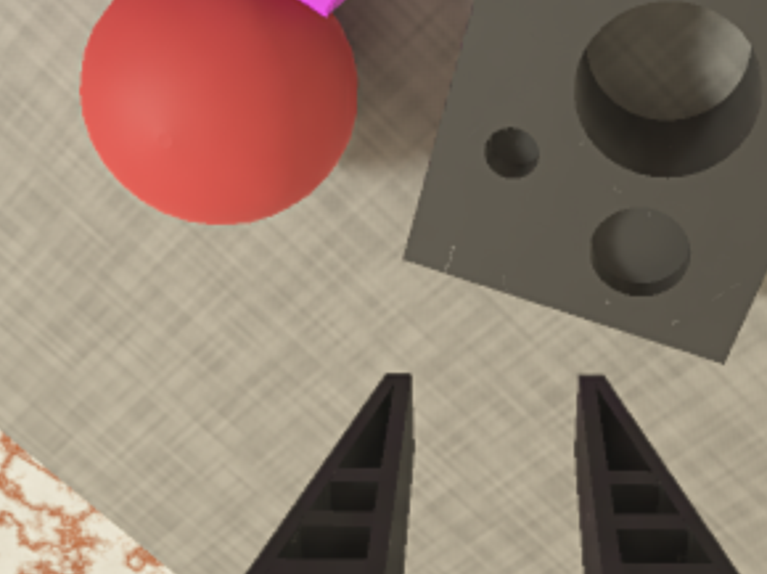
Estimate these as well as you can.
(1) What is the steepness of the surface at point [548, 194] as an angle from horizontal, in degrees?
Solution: 0
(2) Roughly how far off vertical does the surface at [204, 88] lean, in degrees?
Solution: 65
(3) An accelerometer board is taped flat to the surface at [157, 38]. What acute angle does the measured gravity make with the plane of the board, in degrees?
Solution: 51
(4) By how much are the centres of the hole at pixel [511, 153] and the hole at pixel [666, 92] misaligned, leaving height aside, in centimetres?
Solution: 4
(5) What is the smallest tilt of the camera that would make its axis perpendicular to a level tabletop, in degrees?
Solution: 33
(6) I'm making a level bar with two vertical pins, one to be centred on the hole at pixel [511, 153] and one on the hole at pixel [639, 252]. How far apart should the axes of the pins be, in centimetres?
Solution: 4
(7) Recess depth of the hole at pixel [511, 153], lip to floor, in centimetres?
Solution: 1
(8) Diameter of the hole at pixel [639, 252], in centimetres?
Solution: 3
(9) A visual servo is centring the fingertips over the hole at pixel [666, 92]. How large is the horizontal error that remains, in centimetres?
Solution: 3
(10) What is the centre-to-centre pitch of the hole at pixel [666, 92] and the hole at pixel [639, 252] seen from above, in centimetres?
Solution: 5
